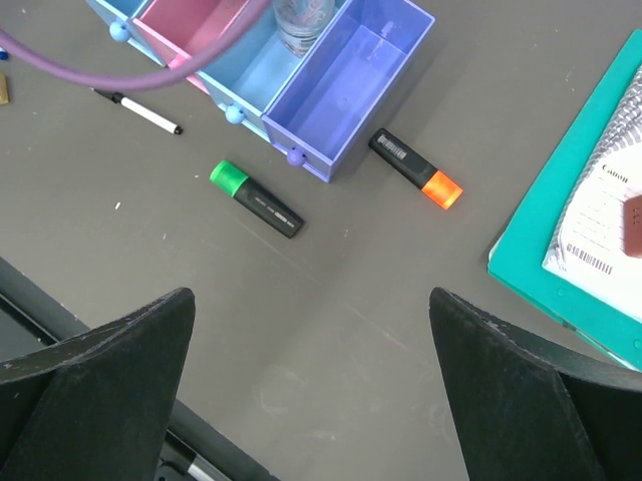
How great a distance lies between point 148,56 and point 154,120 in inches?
3.00

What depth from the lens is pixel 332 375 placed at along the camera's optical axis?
39.8 centimetres

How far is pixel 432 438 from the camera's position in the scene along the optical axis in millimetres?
390

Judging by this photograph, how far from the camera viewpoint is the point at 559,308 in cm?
37.9

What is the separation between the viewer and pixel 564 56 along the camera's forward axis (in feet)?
1.38

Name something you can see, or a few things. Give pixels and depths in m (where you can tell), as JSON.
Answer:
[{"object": "green-capped highlighter", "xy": [255, 198], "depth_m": 0.399}, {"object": "teal tray", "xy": [532, 230], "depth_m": 0.397}, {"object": "purple bin", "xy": [346, 85], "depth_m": 0.418}, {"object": "orange-capped highlighter", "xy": [414, 167], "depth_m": 0.397}, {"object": "black cap", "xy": [107, 95]}]

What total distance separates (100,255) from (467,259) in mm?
385

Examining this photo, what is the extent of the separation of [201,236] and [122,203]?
93 mm

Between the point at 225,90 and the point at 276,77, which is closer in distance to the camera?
the point at 225,90

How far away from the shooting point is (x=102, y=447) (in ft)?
0.28

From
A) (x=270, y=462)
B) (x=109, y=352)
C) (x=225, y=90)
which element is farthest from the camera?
(x=270, y=462)

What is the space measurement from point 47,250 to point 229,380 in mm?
239

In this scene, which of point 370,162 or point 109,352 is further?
point 370,162

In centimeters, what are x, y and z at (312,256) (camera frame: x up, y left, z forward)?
(-1.3, 0.9, 40.8)

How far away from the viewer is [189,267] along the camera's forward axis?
0.41m

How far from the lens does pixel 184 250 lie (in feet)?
1.35

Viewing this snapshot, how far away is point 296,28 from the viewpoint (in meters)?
0.38

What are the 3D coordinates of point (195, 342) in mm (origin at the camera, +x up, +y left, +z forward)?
(-102, 129, 404)
